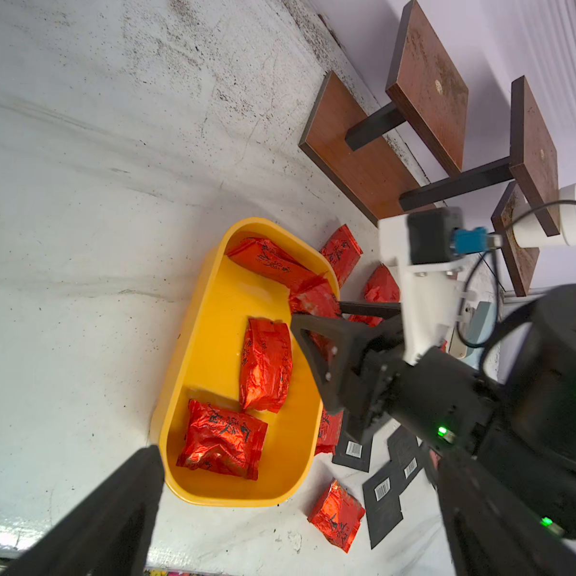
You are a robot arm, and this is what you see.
How much more must the gripper move forward for its fingers to be level with the yellow box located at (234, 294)?
A: 260 mm B: 121 mm C: 177 mm D: 82 mm
=> A
How far must the end effector travel sideways and vertically to aim directly at the red tea bag located at (336, 514)?
A: left by 40 mm and down by 340 mm B: right by 40 mm and down by 340 mm C: right by 40 mm and up by 340 mm D: left by 40 mm and up by 340 mm
=> B
To grab the yellow box, do I steer left or right?
A: right B: left
=> B
How far does the arm still need to advance before the fingertips are even with the red tea bag located at (336, 514)?
A: 124 mm B: 179 mm C: 86 mm D: 258 mm
=> B
